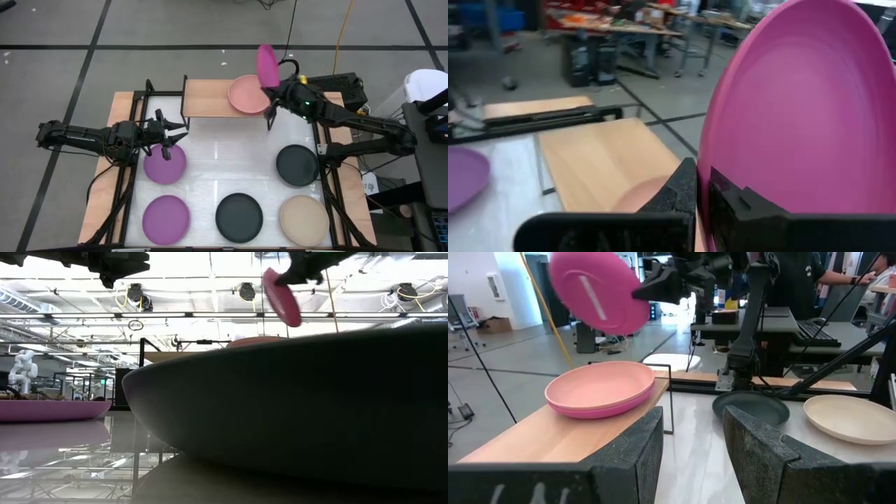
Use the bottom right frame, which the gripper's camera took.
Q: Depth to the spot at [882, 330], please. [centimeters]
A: 57.6
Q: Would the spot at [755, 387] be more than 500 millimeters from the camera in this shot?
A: Yes
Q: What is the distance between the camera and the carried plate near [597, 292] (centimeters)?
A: 37.3
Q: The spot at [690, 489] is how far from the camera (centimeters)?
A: 41.3
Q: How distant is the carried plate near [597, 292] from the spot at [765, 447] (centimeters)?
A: 38.0
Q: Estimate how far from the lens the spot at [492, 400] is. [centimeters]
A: 234.9
